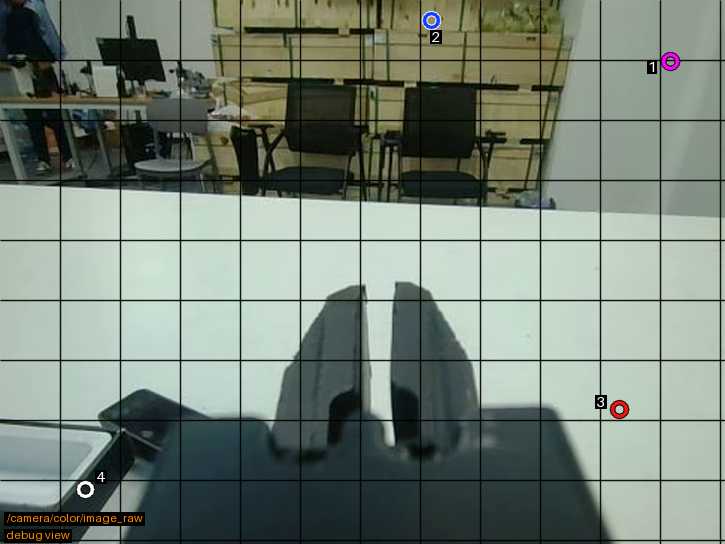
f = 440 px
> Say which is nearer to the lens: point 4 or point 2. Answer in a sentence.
Looking at point 4 and point 2, the camera sits closer to point 4.
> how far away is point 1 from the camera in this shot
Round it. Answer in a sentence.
From where the picture was taken, point 1 is about 6 ft away.
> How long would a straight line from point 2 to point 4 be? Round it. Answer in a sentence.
Measured in 3D, the distance from point 2 to point 4 is 10 ft.
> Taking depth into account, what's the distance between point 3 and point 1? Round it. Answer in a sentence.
Point 3 and point 1 are 7 ft apart.
